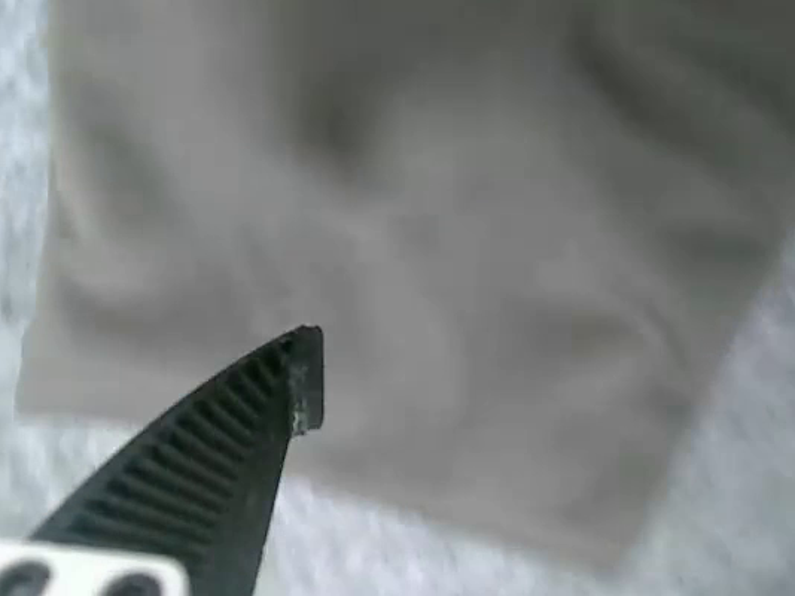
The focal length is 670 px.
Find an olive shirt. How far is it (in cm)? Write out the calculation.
Position in the image: (447, 181)
Endpoints: (51, 184), (786, 233)
Size in the image = √((786 − 51)² + (233 − 184)²) = 737 px
Actual size ≈ 18.3 cm
Distance from the camera = focal length × actual size / size in the image = 670 × 18.3 / 737 = 16.6 cm
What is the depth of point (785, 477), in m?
0.181
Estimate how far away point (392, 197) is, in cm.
16.7
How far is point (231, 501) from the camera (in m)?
0.090
